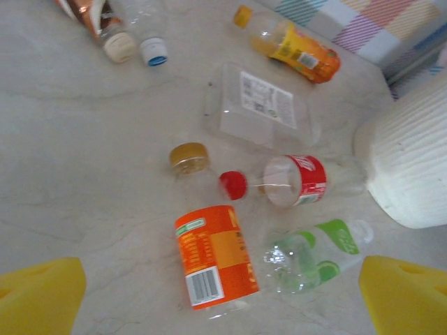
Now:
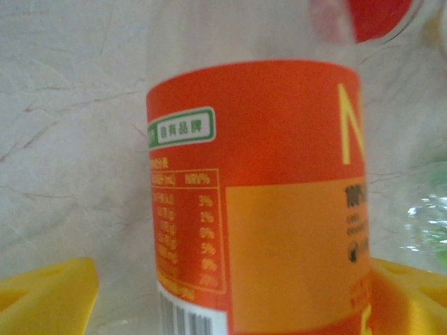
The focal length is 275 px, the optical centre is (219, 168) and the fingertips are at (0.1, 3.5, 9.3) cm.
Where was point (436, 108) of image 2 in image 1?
[269, 220]
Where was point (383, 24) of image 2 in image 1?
[238, 197]
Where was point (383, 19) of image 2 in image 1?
[237, 196]
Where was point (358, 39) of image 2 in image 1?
[232, 199]
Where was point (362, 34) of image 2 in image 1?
[233, 199]
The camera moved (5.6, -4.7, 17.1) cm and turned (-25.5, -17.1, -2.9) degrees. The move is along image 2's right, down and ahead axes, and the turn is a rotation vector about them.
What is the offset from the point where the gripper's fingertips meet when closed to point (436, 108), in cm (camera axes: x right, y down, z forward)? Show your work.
Same point in image 1: (269, 220)
Lens distortion: small
Without the rotation = (269, 220) rotated by (25.5, 17.1, 2.9) degrees = (365, 98)
Shift in x = 365 - 436 = -71 px
Pixels from centre = 365 - 219 = 146 px
Depth = (focal length × move right - pixels from centre × move ahead) / shift = (275 × 5.6 - 146 × 17.1) / (-71) = (1540 - 2496.6) / (-71) = -956.6 / (-71) = 13.5 cm
Right of the camera ≈ 10.8 cm
Down from the camera ≈ -3.0 cm
Offset = (right, down, depth) - fingertips = (10.8, -3.0, 13.5) - (0.1, 3.5, 9.3) = (10.7, -6.5, 4.2) cm
If I closed now, would that point be between the fingertips? no
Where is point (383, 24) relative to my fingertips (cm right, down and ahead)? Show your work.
Same point in image 1: (238, 197)
Lens distortion: small
Without the rotation = (238, 197) rotated by (25.5, 17.1, 2.9) degrees = (332, 71)
Shift in x = 332 - 383 = -51 px
Pixels from centre = 332 - 219 = 113 px
Depth = (focal length × move right - pixels from centre × move ahead) / shift = (275 × 5.6 - 113 × 17.1) / (-51) = (1540 - 1932.3) / (-51) = -392.3 / (-51) = 7.7 cm
Right of the camera = (x - centre x) × depth / focal length = (383 - 219) × 7.7 / 275 = 4.6 cm
Down from the camera = (y - centre y) × depth / focal length = (24 - 168) × 7.7 / 275 = -4.0 cm
Offset = (right, down, depth) - fingertips = (4.6, -4.0, 7.7) - (0.1, 3.5, 9.3) = (4.5, -7.5, -1.6) cm
If I closed now, would that point be between the fingertips? no
